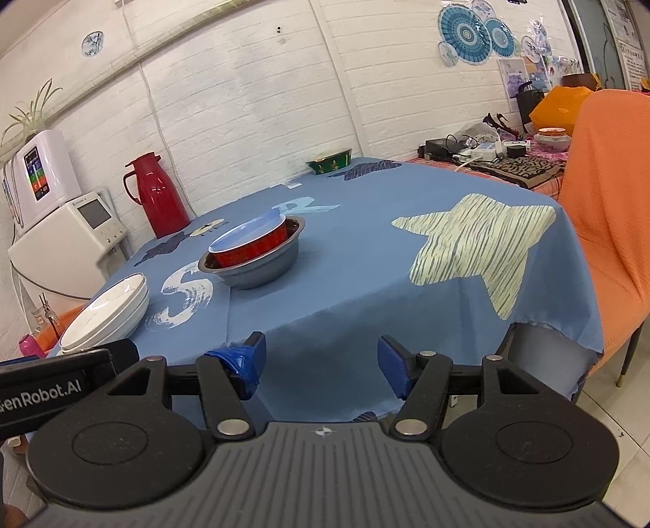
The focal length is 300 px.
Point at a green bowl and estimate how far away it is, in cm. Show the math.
Location: (330, 161)
Opposite edges: (310, 169), (351, 156)
Size in the image = √((351 - 310)² + (169 - 156)²) = 43 px
Real size ≈ 14.0 cm
Depth = focal length · real size / size in the image = 300 · 14.0 / 43 = 97.7 cm
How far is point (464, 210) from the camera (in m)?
0.37
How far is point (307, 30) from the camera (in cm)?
87.1
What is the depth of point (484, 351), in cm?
31.5
